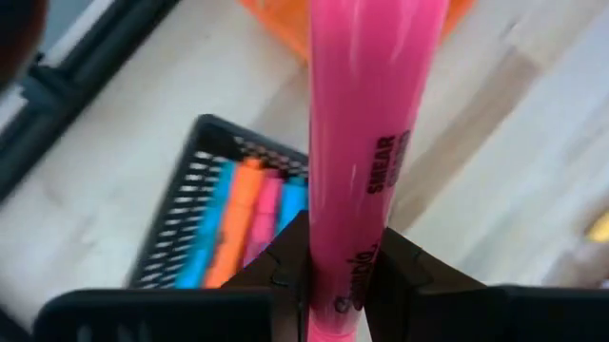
- Farther one, point x=517, y=42 or point x=333, y=257?
Options: point x=333, y=257 | point x=517, y=42
- point x=517, y=42
- Order point x=401, y=182 and point x=325, y=238 by distance to the camera: which is closest?
Options: point x=325, y=238 | point x=401, y=182
- point x=325, y=238
- how far is it point x=210, y=199 to point x=401, y=182
Options: 0.04 meters | 0.07 meters | 0.13 meters
- 0.13 meters
